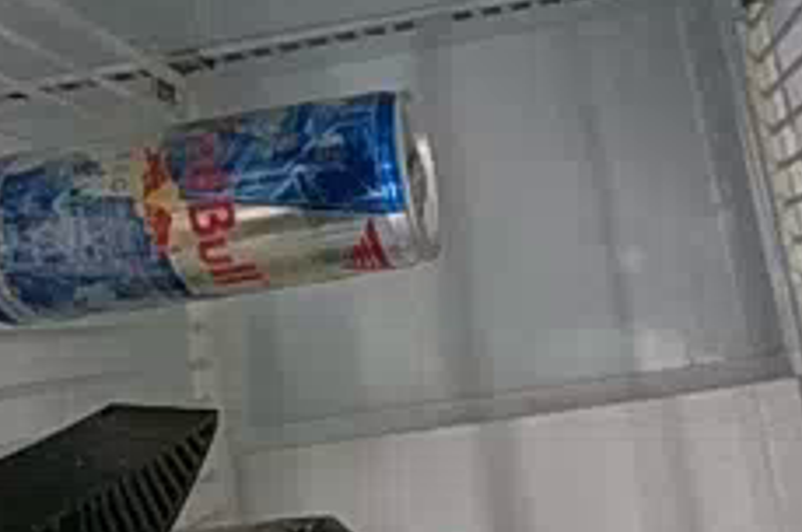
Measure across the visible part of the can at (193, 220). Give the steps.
Actual size ~ 4.9 cm
Endpoints: (178, 128), (206, 297)
Size in the image = sqrt((206 - 178)**2 + (297 - 128)**2) = 171 px
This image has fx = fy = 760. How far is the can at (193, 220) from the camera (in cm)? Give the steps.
Distance from the camera = focal length * actual size / size in the image = 760 * 4.9 / 171 = 21.8 cm
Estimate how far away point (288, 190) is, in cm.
20.3
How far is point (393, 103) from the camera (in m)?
0.210
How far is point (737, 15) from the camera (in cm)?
36.0
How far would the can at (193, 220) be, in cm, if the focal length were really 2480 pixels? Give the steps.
Distance from the camera = focal length * actual size / size in the image = 2480 * 4.9 / 171 = 71.1 cm
